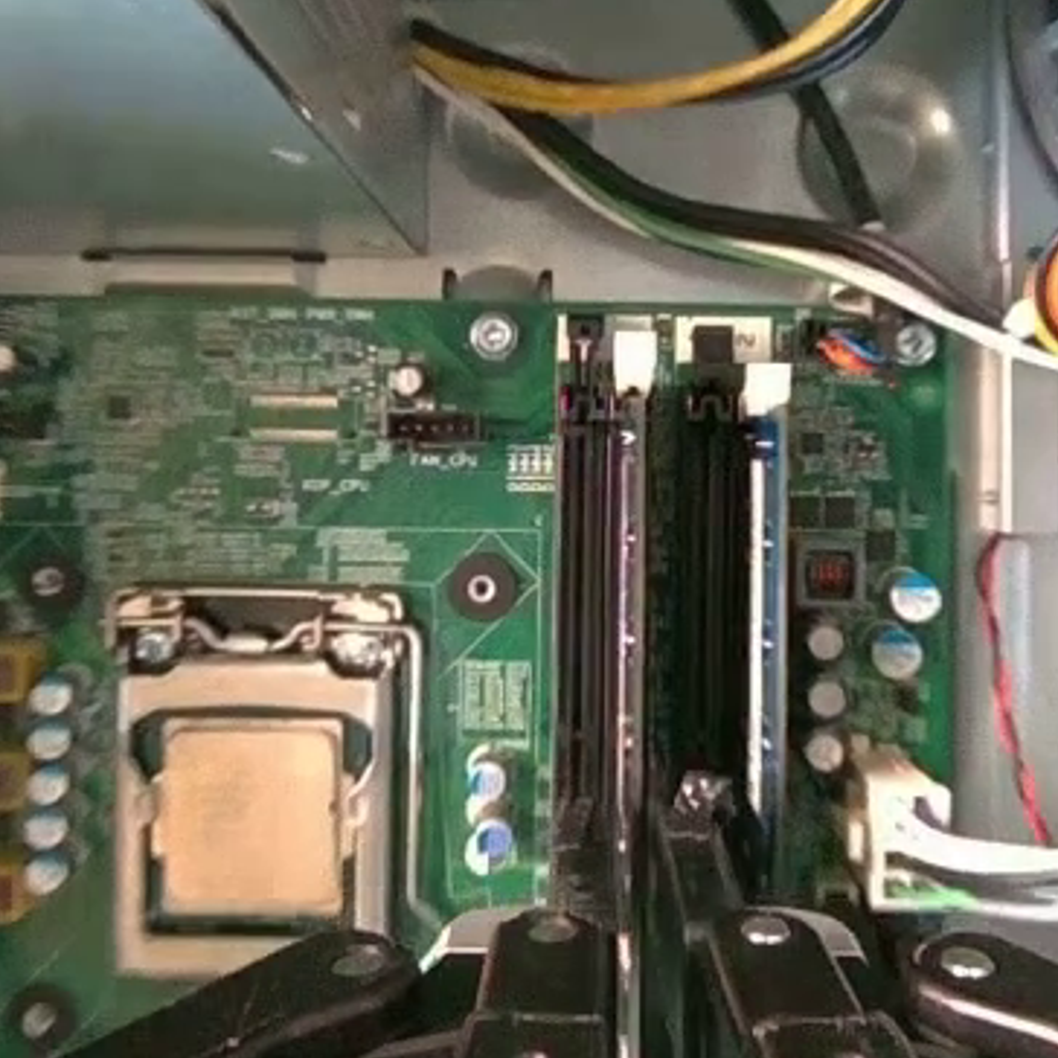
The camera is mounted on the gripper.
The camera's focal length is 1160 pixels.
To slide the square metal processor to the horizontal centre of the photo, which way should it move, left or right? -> right
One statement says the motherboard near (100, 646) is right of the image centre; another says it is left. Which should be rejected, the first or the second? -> the first
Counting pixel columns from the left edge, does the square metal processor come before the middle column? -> yes
